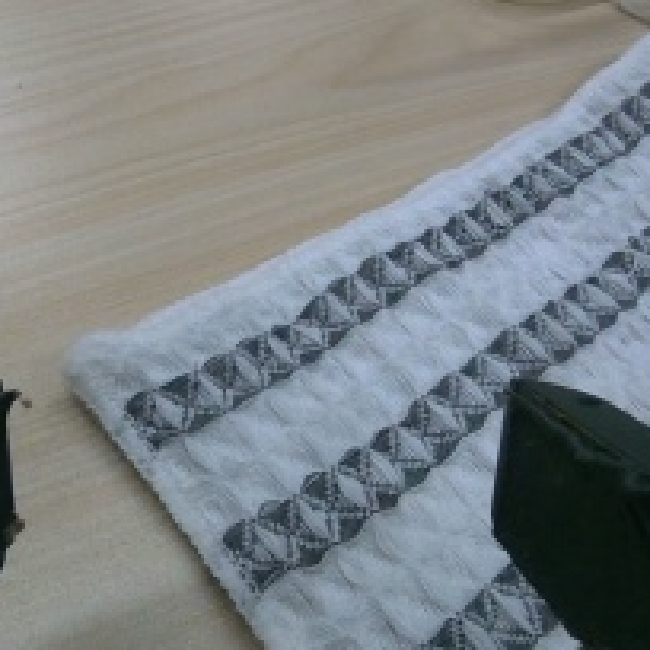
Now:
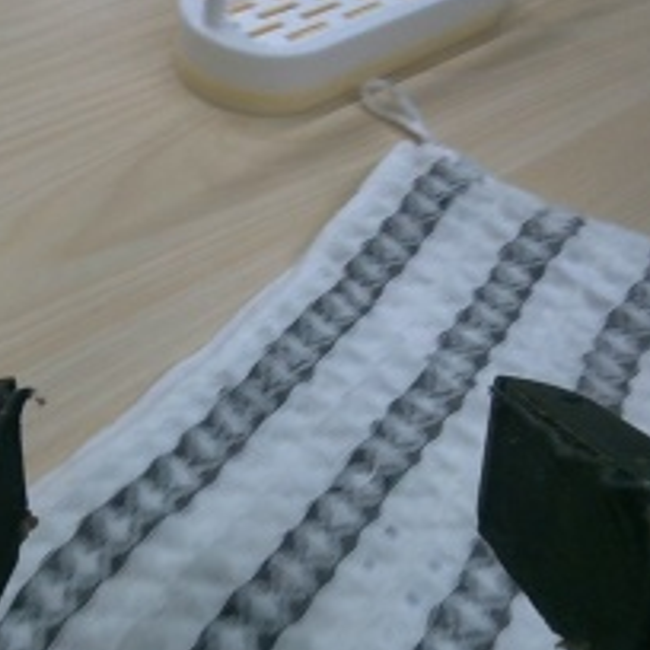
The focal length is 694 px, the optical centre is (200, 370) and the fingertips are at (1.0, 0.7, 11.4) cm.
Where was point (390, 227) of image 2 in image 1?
out of view
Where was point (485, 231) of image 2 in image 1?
out of view
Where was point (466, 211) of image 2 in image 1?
out of view
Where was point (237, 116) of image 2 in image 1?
[491, 1]
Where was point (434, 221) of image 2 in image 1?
out of view
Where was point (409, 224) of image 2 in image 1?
out of view
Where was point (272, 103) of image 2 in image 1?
out of view
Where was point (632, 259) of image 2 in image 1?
out of view
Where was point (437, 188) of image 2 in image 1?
out of view
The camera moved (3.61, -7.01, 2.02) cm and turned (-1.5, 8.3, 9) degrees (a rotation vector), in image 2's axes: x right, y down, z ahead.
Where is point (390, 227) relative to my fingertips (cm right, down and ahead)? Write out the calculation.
In image 1: out of view, so can't triangulate
Depth: about 21.3 cm
Right of the camera = (x - centre x) * depth / focal length = (390 - 200) * 21.3 / 694 = 5.8 cm
Down from the camera = (y - centre y) * depth / focal length = (227 - 370) * 21.3 / 694 = -4.4 cm
Offset = (right, down, depth) - fingertips = (5.8, -4.4, 21.3) - (1.0, 0.7, 11.4) = (4.8, -5.1, 9.9) cm
Between the fingers? no
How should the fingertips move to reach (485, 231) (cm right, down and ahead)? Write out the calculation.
In image 1: out of view, so can't triangulate
Depth: about 21.6 cm
Right of the camera = (x - centre x) * depth / focal length = (485 - 200) * 21.6 / 694 = 8.9 cm
Down from the camera = (y - centre y) * depth / focal length = (231 - 370) * 21.6 / 694 = -4.3 cm
Offset = (right, down, depth) - fingertips = (8.9, -4.3, 21.6) - (1.0, 0.7, 11.4) = (7.9, -5.0, 10.2) cm
Between the fingers? no
